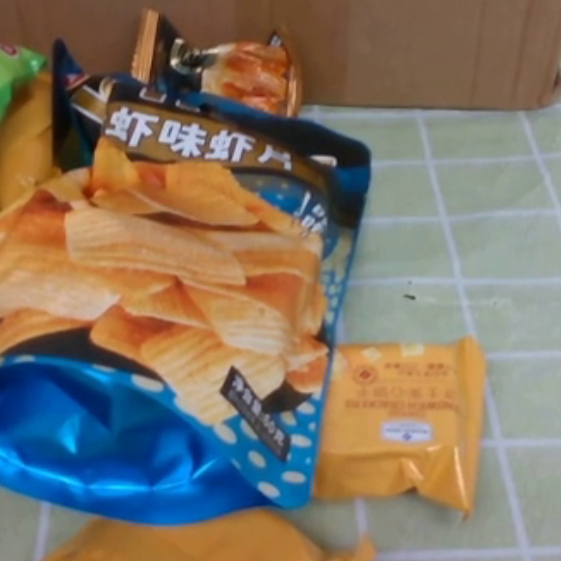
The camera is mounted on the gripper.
What gripper opening do I need for the orange packet seen at (406, 403)? 5.0 cm
farther from camera: the orange packet seen at (406, 403) or the blue chip bag seen at (116, 343)? The orange packet
How far is the blue chip bag seen at (116, 343) located from the orange packet seen at (406, 403)? 9.6 cm
